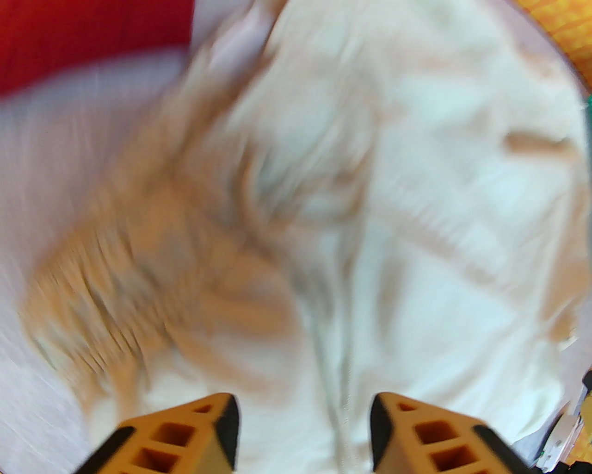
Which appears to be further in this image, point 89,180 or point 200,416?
point 89,180

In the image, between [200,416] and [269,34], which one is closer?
[200,416]

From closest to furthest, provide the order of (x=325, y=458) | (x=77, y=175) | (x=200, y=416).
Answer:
1. (x=200, y=416)
2. (x=77, y=175)
3. (x=325, y=458)

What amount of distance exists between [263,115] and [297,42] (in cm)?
5.3

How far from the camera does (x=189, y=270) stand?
135 millimetres

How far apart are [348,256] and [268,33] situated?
0.431 feet

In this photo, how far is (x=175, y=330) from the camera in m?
0.13

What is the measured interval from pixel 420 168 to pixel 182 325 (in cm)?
15.5

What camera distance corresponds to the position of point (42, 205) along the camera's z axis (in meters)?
0.11

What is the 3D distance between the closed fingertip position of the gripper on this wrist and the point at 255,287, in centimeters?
6.1

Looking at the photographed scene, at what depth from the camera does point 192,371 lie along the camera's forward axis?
0.14 m

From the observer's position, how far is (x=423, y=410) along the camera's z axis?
7.2 cm

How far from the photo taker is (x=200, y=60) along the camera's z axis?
0.13m

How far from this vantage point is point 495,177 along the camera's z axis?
0.628ft

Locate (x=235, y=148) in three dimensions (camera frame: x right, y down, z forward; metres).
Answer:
(-0.028, -0.046, 0.139)

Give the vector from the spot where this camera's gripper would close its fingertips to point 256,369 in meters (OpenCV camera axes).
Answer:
(-0.014, 0.015, 0.055)

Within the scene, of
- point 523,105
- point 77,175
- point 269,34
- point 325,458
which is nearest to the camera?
point 77,175

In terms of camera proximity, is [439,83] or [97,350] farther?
[439,83]

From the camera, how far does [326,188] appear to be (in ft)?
0.50

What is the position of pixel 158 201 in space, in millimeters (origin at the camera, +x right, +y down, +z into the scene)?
(-62, -21, 130)

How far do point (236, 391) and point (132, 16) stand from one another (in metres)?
0.19

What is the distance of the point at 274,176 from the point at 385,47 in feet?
0.39

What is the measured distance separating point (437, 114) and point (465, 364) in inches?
6.99

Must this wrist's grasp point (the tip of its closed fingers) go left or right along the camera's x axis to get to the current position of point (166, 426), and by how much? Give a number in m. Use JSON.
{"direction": "left", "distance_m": 0.029}

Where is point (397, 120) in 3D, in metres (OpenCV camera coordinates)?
(0.060, -0.075, 0.164)

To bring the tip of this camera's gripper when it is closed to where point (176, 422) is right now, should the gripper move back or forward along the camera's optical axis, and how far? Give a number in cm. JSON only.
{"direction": "back", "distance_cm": 2.4}

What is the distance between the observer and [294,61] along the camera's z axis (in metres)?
0.14
